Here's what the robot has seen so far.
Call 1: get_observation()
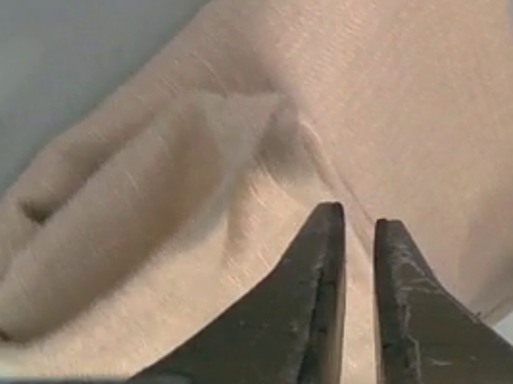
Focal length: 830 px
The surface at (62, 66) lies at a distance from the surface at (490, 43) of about 14.3 cm.
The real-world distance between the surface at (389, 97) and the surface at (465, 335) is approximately 15.4 cm.
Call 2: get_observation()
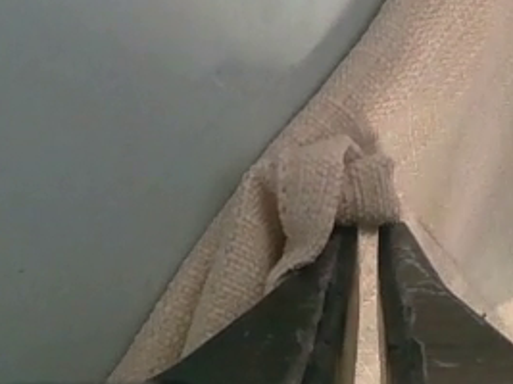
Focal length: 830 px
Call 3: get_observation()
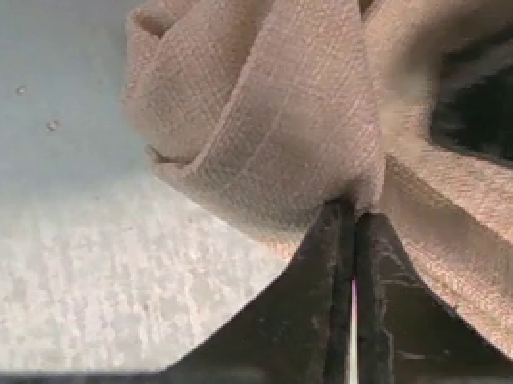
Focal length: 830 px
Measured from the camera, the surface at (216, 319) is 18.1 cm away.
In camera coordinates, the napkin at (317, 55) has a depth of 12.8 cm.
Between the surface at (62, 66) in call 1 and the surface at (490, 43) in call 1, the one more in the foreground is the surface at (62, 66) in call 1.
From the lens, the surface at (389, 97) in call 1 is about 23.6 cm away.
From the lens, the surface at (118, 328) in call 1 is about 16.3 cm away.
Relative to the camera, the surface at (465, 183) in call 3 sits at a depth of 16.2 cm.
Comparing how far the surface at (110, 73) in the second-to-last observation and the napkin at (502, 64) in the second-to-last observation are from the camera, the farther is the napkin at (502, 64) in the second-to-last observation.
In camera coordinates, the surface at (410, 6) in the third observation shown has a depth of 14.2 cm.
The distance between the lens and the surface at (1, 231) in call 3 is 16.2 cm.
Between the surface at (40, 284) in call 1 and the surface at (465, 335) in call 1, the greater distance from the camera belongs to the surface at (40, 284) in call 1.
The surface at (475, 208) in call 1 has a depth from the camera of 30.2 cm.
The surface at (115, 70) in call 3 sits 15.5 cm from the camera.
